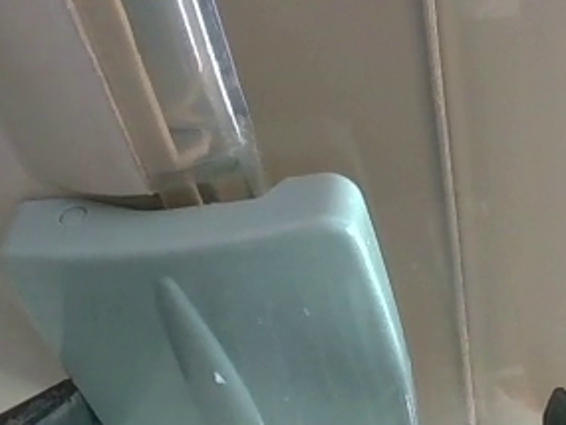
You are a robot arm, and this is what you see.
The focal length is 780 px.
The spot at pixel 114,314 is how far from the camera?
a. 0.119 m b. 0.081 m c. 0.055 m
a
Compare the depth of the spot at pixel 243,227 and the spot at pixel 74,378. Which is farther?
a. the spot at pixel 74,378 b. the spot at pixel 243,227
a
If I drew a straight line from the spot at pixel 471,316 to the grey-green latch @ 223,360, how long would it be?
a. 0.072 m b. 0.051 m
b
Q: distance between the spot at pixel 283,74 and the spot at pixel 96,165?
a. 0.016 m b. 0.031 m
b
The spot at pixel 243,227 and the spot at pixel 145,378: distance?
a. 0.019 m b. 0.035 m c. 0.063 m
b
Please report the distance between the lens and the grey-green latch @ 223,360.
a. 0.037 m b. 0.067 m c. 0.119 m d. 0.212 m
c
